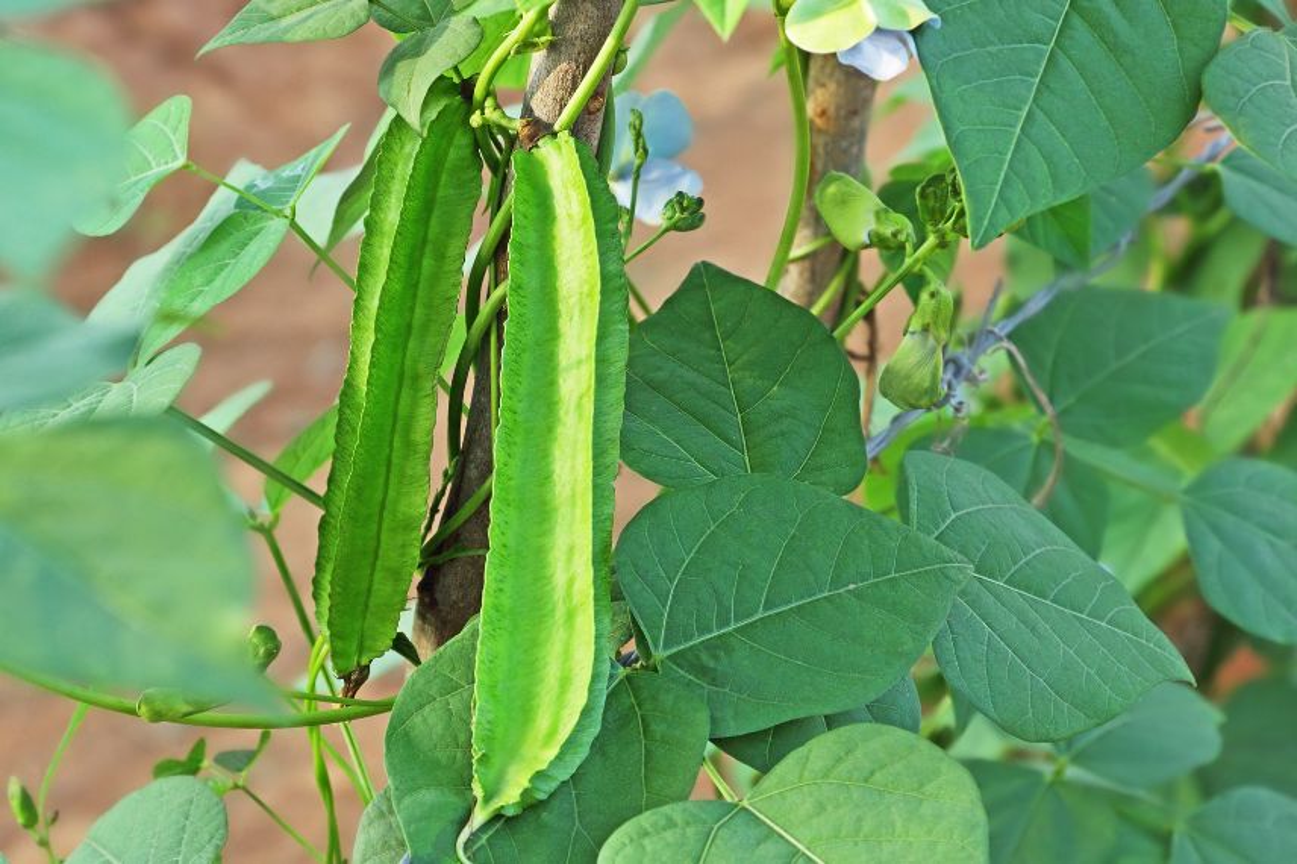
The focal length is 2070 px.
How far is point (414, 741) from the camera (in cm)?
45.2
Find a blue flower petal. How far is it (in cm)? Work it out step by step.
Pixel: (881, 53)
Edges: (838, 61), (914, 49)
Size in the image = sqrt((914 - 838)^2 + (61 - 49)^2) = 77 px
Real size ≈ 1.8 cm
Distance = focal length * real size / size in the image = 2070 * 1.8 / 77 = 48.4 cm
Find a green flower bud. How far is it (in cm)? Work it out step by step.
Pixel: (914, 373)
Edges: (902, 408), (928, 332)
Size in the image = sqrt((928 - 902)^2 + (408 - 332)^2) = 80 px
Real size ≈ 2.0 cm
Distance = focal length * real size / size in the image = 2070 * 2.0 / 80 = 51.8 cm
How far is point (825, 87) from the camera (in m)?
0.596
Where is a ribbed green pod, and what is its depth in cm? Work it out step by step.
Pixel: (552, 485)
Edges: (521, 807), (570, 140)
Size in the image = sqrt((570 - 521)^2 + (807 - 140)^2) = 669 px
Real size ≈ 14.3 cm
Distance = focal length * real size / size in the image = 2070 * 14.3 / 669 = 44.2 cm
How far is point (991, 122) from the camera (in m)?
0.459
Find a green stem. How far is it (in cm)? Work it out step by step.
Pixel: (796, 162)
Edges: (778, 287), (781, 17)
Size in the image = sqrt((781 - 778)^2 + (287 - 17)^2) = 270 px
Real size ≈ 7.1 cm
Distance = focal length * real size / size in the image = 2070 * 7.1 / 270 = 54.4 cm
